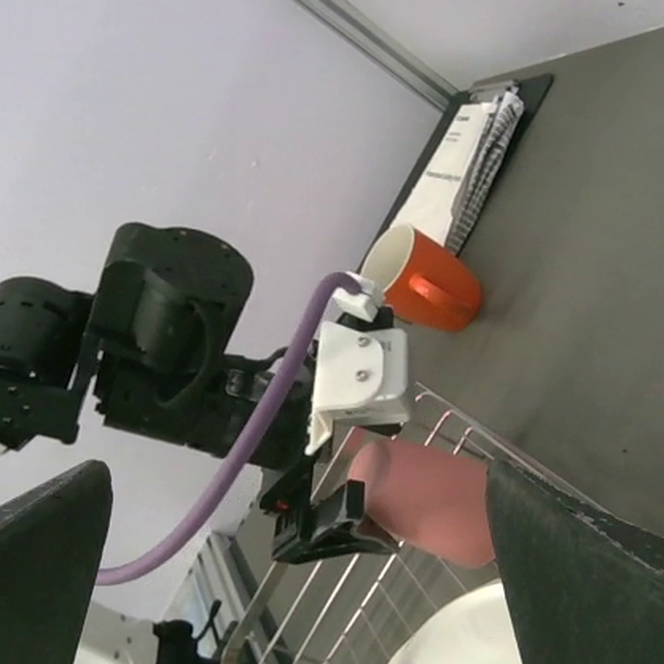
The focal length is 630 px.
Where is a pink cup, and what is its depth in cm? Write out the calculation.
Position in the image: (425, 492)
Edges: (413, 544), (439, 449)
Apparent size = sqrt((439 - 413)^2 + (544 - 449)^2) = 98 px
True size: about 6.8 cm
Distance from the camera = focal length * true size / apparent size = 630 * 6.8 / 98 = 43.7 cm
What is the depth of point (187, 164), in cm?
81.4
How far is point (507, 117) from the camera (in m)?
0.665
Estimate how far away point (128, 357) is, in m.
0.318
